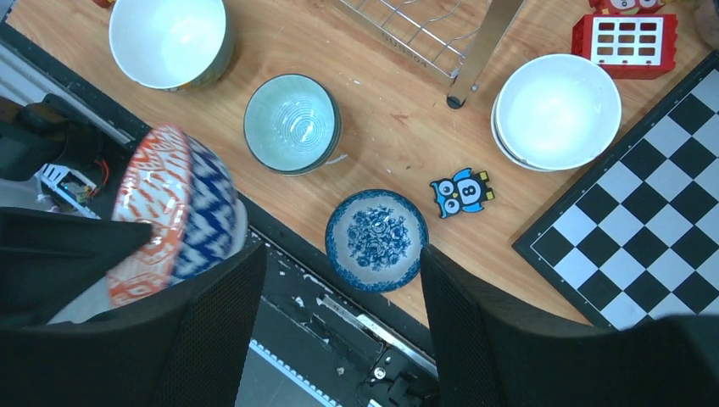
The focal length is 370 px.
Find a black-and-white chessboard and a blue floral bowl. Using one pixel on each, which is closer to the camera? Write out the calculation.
Black-and-white chessboard: at (644, 212), depth ≈ 41.5 cm
Blue floral bowl: at (376, 239), depth ≈ 46.5 cm
Compare the depths: 41.5 < 46.5
Closer: black-and-white chessboard
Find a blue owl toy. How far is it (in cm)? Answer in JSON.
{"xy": [462, 192], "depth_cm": 44.5}
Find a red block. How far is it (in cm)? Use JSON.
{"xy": [627, 38], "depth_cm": 41.1}
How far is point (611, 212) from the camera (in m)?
0.419
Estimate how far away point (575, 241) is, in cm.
42.4
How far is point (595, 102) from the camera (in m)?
0.372
